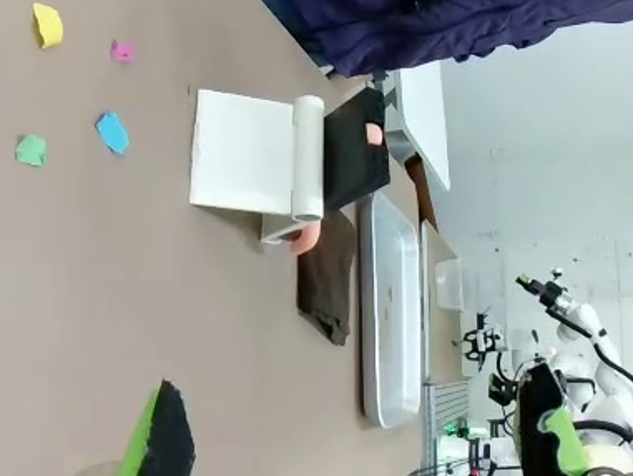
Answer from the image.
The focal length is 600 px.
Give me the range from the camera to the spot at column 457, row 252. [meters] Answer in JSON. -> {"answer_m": 4.148}
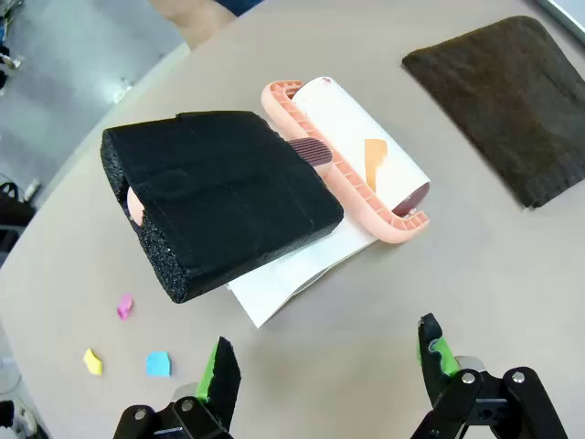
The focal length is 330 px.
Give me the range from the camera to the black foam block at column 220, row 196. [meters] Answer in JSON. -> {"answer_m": 0.121}
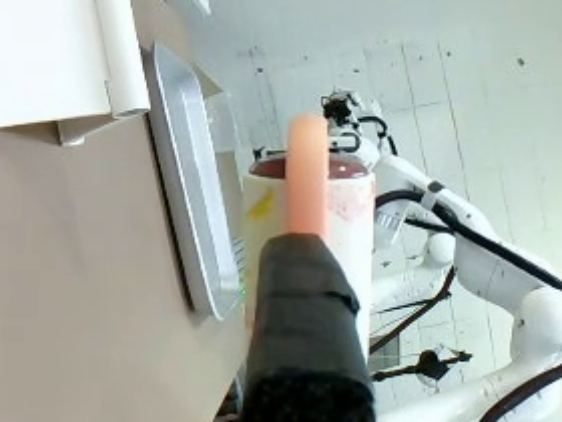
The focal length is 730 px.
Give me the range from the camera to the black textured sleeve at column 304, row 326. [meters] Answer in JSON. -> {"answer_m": 0.096}
